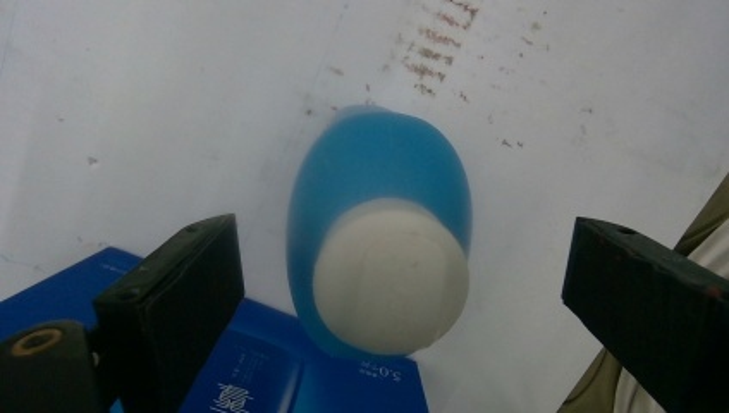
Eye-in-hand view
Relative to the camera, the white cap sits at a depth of 7 centimeters.
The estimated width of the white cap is 3 centimeters.
